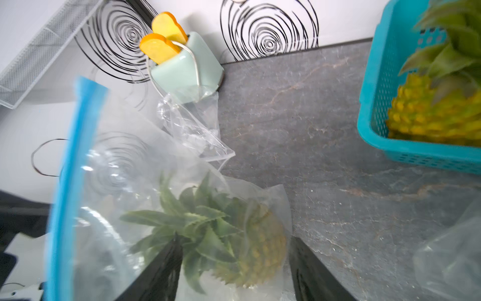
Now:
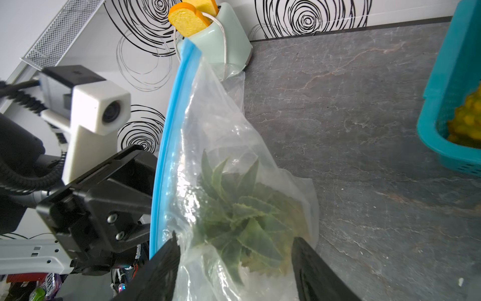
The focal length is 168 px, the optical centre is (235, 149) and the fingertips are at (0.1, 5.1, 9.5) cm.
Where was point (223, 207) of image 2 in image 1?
[179, 218]
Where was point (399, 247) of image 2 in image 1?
[364, 238]
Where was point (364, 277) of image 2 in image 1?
[338, 272]
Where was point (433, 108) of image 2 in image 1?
[367, 110]
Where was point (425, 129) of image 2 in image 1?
[363, 128]
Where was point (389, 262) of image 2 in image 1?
[358, 253]
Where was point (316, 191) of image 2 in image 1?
[288, 196]
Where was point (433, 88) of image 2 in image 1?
[365, 94]
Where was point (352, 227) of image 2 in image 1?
[324, 225]
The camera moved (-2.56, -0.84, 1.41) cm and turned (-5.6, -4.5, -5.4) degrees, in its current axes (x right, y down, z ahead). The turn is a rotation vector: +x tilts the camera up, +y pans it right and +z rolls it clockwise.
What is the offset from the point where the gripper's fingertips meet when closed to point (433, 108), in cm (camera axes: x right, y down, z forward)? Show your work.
Same point in image 1: (367, 110)
Lens distortion: small
With the camera's turn undone = (367, 110) rotated by (5.6, 4.5, 5.4) degrees = (398, 103)
Parallax in x = 398 − 433 = -35 px
Pixels from centre = 398 − 235 = 163 px
Depth = (focal length × move right − pixels from centre × move ahead) ÷ parallax = (168 × (-2.56) − 163 × 1.41) ÷ (-35) = (-430.08 − 229.83) ÷ (-35) = -659.91 ÷ (-35) = 18.9 cm
Right of the camera ≈ 22.4 cm
Down from the camera ≈ -4.3 cm
Offset = (right, down, depth) − fingertips = (22.4, -4.3, 18.9) − (0.1, 5.1, 9.5) = (22.3, -9.4, 9.4) cm
Between the fingers? no
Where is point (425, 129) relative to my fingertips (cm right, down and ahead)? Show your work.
Same point in image 1: (363, 128)
Lens distortion: small
With the camera's turn undone = (363, 128) rotated by (5.6, 4.5, 5.4) degrees = (390, 123)
Parallax in x = 390 − 425 = -35 px
Pixels from centre = 390 − 235 = 155 px
Depth = (focal length × move right − pixels from centre × move ahead) ÷ parallax = (168 × (-2.56) − 155 × 1.41) ÷ (-35) = (-430.08 − 218.55) ÷ (-35) = -648.63 ÷ (-35) = 18.5 cm
Right of the camera = (x − centre x) × depth ÷ focal length = (425 − 235) × 18.5 ÷ 168 = 20.9 cm
Down from the camera = (y − centre y) × depth ÷ focal length = (129 − 149) × 18.5 ÷ 168 = -2.2 cm
Offset = (right, down, depth) − fingertips = (20.9, -2.2, 18.5) − (0.1, 5.1, 9.5) = (20.8, -7.3, 9.0) cm
Between the fingers? no
